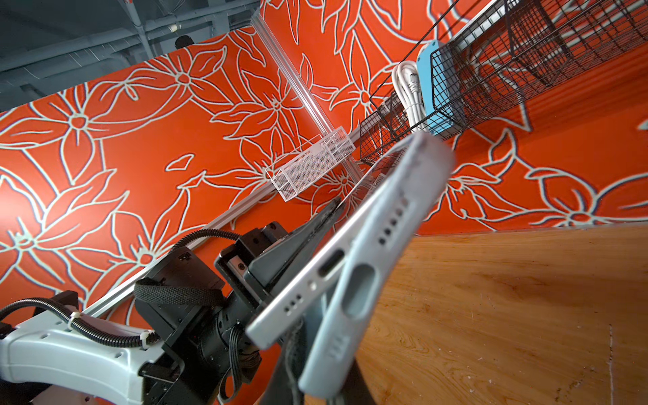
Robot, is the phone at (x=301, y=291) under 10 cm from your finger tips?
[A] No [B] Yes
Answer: B
